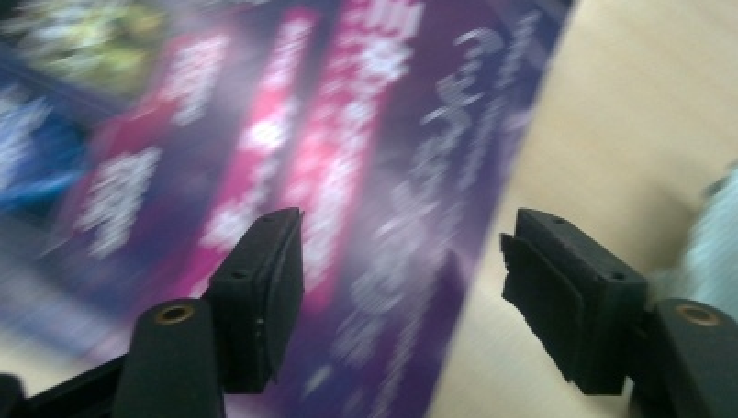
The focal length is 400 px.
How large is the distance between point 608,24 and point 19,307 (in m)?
0.24

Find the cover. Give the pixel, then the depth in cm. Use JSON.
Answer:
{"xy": [257, 127], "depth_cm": 13.3}

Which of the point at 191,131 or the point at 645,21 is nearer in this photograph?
the point at 191,131

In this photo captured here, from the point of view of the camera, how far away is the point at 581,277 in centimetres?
7.1

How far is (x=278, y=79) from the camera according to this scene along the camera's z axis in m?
0.14

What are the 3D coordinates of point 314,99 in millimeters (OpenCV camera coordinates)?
(-19, -38, 138)

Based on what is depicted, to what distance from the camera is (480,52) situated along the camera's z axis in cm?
15.2

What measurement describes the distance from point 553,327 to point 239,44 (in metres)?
0.13

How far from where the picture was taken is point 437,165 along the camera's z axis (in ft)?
0.46

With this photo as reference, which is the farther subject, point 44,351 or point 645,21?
point 645,21

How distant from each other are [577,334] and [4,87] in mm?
174

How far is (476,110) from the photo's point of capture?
146 mm

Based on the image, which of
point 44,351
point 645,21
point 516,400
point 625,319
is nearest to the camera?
point 625,319

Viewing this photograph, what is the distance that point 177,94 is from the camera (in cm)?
13.3

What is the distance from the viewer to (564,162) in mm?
155

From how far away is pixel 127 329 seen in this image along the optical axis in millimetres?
114

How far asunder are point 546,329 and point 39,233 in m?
0.14

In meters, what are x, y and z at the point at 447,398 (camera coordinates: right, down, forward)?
(0.025, 0.061, 0.128)
